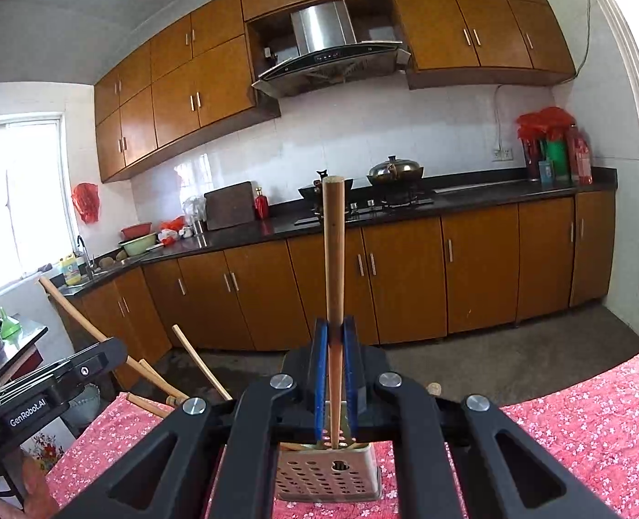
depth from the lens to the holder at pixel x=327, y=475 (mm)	225
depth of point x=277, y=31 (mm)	1488
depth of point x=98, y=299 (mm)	1342
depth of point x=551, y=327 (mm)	1190
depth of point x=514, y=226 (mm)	1140
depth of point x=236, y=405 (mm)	72
